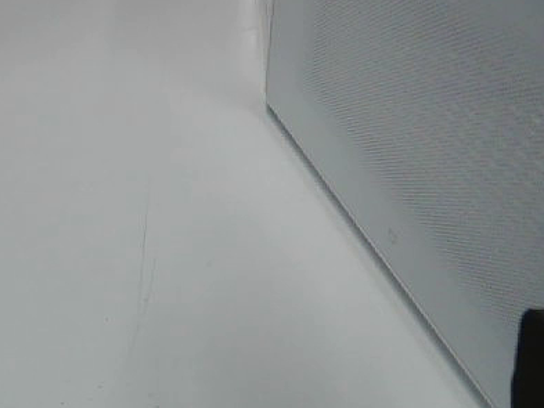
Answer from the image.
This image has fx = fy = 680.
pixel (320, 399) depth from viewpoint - 15 in
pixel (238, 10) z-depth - 25 in
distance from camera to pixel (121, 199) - 19 in
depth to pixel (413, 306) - 17 in
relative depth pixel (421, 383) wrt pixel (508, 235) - 3 in
